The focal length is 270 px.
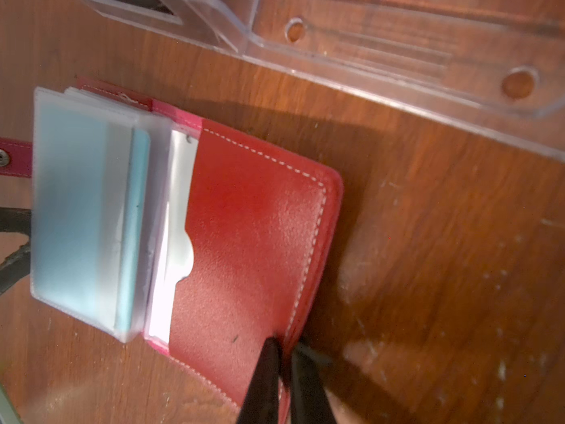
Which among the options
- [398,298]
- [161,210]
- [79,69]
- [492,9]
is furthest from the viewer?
[79,69]

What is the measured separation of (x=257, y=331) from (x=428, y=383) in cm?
5.4

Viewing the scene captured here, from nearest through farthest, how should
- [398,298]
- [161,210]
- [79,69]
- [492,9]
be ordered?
[492,9] < [398,298] < [161,210] < [79,69]

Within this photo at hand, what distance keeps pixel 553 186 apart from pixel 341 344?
0.070 metres

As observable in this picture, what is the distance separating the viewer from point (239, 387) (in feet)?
0.353

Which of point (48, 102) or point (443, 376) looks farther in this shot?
point (48, 102)

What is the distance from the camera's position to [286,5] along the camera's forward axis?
0.085 metres

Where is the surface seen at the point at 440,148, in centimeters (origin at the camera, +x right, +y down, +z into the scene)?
(4.2, -1.6, 7.1)

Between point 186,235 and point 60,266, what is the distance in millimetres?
70

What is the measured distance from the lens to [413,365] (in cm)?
8.2

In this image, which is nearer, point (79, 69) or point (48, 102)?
point (48, 102)

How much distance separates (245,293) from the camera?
98 millimetres

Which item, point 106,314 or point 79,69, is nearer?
point 106,314

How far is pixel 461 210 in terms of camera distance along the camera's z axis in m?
0.071

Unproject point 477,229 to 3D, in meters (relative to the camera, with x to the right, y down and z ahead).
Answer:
(0.050, 0.004, 0.070)

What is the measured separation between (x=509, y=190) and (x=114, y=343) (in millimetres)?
198

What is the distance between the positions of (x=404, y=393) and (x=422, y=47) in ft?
0.303

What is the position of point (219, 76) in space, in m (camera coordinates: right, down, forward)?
(-0.025, -0.050, 0.104)

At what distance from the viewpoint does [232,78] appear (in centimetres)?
10.1

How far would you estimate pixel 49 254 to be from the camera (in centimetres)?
12.8

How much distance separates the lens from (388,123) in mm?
76

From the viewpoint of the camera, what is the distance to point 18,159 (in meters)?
0.149

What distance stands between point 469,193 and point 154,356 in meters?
0.157
